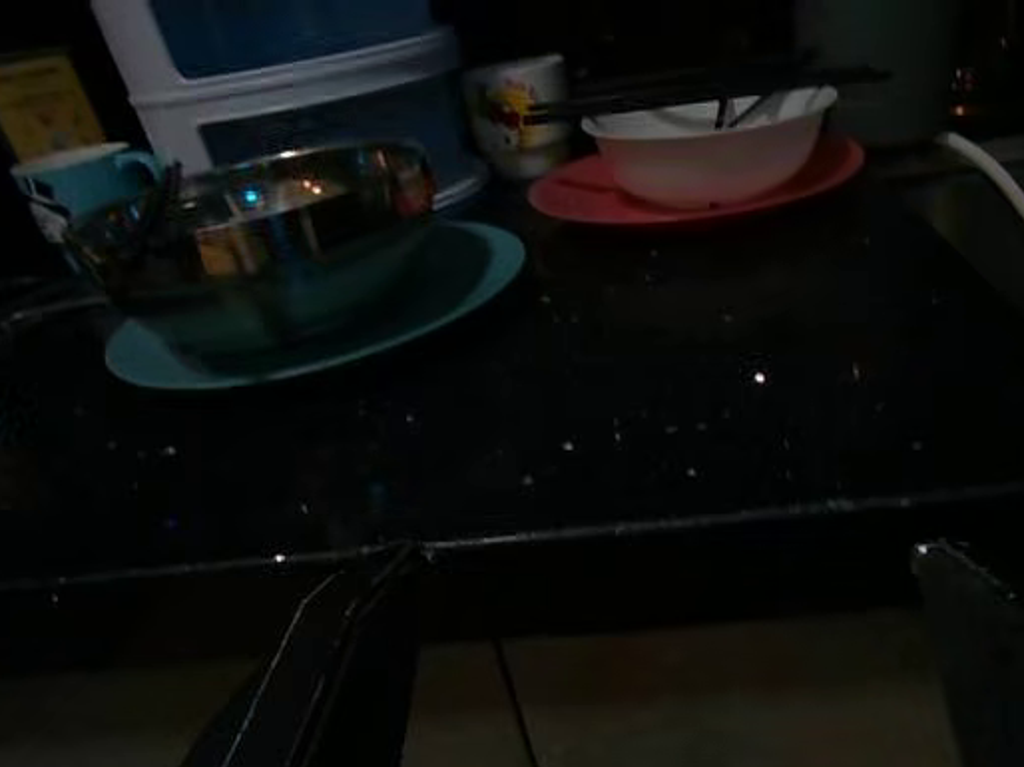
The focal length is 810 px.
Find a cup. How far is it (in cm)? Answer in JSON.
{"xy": [68, 184], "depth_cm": 59.7}
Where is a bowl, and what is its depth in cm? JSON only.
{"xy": [773, 138], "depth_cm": 46.8}
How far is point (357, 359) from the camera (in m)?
0.371
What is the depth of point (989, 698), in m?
0.088
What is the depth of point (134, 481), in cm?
32.0
